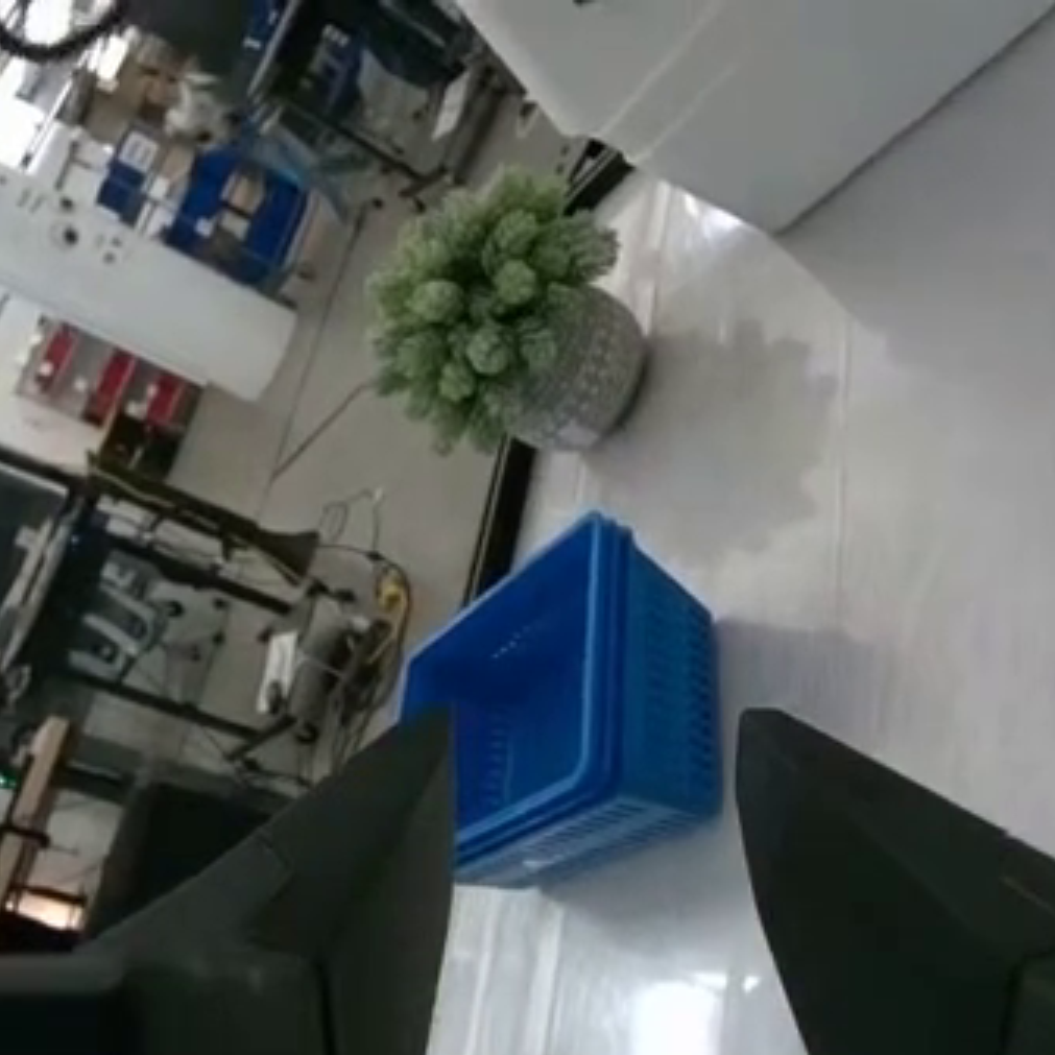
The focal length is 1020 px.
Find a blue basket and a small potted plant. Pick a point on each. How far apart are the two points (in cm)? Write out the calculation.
Blue basket: pixel (593, 687), depth ≈ 34.4 cm
Small potted plant: pixel (508, 345), depth ≈ 49.6 cm
Difference across the image ≈ 15.2 cm
Depth difference = 49.6 − 34.4 = 15.2 cm
Distance = √(difference across the image² + depth difference²) = √(15.2² + 15.2²) = 21.5 cm
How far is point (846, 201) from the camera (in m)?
0.449
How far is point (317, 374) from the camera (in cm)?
517.3
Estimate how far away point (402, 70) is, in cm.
418.6
